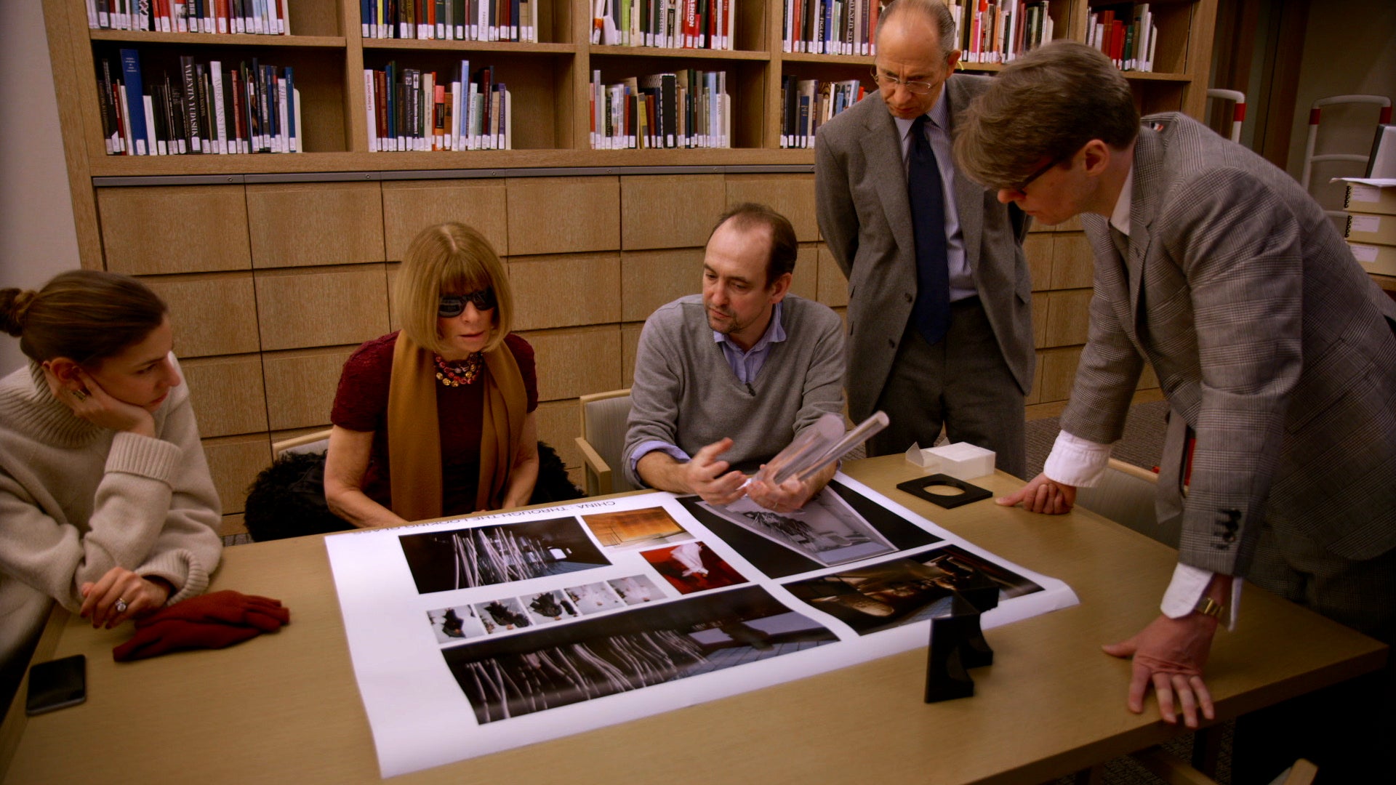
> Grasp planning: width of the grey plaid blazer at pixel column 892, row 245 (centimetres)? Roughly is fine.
around 40 cm
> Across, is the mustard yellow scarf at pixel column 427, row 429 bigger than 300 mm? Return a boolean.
false
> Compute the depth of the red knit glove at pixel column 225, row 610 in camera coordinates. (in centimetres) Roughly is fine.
around 153 cm
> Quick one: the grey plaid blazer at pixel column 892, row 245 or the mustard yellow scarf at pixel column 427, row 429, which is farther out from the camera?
the grey plaid blazer
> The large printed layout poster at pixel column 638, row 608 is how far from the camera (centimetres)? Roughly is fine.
around 156 cm
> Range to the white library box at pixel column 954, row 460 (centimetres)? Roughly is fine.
around 211 cm
